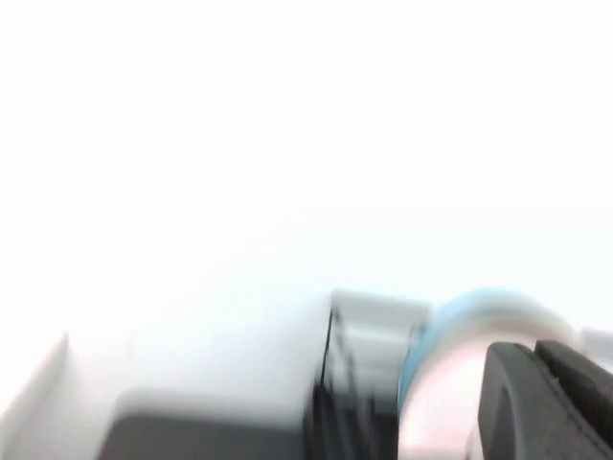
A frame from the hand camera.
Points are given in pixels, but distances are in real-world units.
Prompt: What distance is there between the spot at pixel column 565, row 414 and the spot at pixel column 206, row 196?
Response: Roughly 48.8 centimetres.

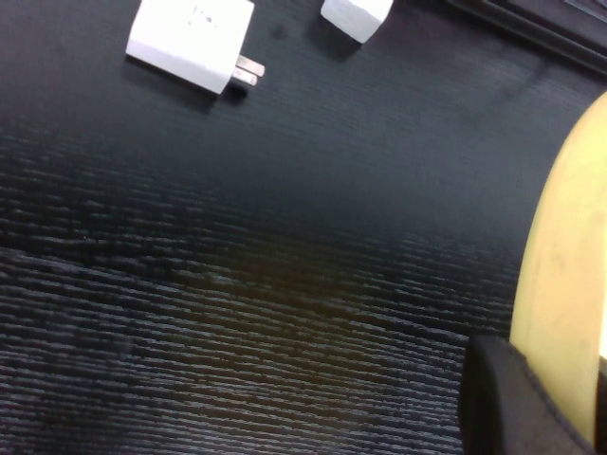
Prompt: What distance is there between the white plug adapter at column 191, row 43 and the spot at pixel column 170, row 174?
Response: Roughly 6.8 centimetres.

